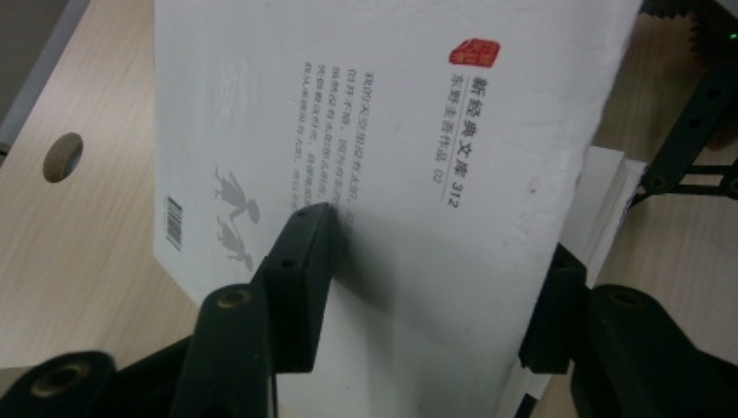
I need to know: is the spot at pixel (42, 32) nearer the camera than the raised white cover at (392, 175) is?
Nope.
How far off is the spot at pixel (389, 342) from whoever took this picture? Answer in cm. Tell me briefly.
Measured from the camera, the spot at pixel (389, 342) is 9 cm away.
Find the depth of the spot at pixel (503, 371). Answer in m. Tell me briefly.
The camera sees the spot at pixel (503, 371) at a depth of 0.08 m.
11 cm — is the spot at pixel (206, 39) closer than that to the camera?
Nope.
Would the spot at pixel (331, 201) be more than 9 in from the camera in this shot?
Nope.
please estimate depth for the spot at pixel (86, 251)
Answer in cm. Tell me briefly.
From the lens, the spot at pixel (86, 251) is about 30 cm away.
